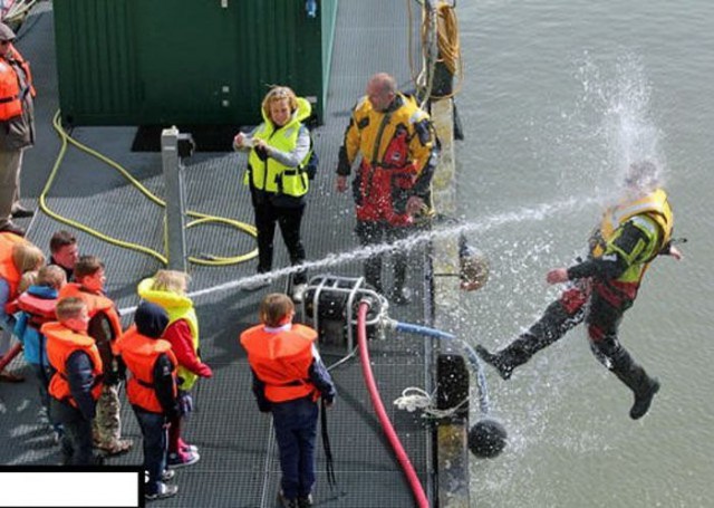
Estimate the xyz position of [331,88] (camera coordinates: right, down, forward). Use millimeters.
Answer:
(-229, -1506, 16943)

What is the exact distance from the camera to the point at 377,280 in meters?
13.1

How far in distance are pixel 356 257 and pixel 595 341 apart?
79.8 inches

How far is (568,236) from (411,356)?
499 centimetres

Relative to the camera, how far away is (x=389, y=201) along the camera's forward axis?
12763 mm

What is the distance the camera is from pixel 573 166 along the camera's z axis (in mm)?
18726

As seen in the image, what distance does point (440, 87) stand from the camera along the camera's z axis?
17.3 meters

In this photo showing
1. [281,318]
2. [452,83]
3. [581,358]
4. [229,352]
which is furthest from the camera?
[452,83]

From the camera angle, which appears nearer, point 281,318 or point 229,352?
point 281,318

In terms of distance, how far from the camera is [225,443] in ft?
36.7

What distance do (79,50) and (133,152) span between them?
3.23 ft

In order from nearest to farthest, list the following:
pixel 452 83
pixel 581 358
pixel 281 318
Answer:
pixel 281 318 → pixel 581 358 → pixel 452 83

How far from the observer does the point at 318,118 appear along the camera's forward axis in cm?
1597

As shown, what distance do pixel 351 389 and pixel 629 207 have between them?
6.88 feet

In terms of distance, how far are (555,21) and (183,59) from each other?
8571mm

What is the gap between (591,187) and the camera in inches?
731

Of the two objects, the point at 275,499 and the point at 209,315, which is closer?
the point at 275,499

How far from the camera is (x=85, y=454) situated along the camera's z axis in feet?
33.9

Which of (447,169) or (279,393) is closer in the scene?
(279,393)

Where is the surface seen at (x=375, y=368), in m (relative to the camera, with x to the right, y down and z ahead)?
(0.12, 0.74, 12.04)

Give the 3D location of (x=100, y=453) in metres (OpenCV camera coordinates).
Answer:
(-1.50, 1.17, 10.86)

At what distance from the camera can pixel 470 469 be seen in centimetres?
1307

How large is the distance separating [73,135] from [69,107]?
0.27 metres
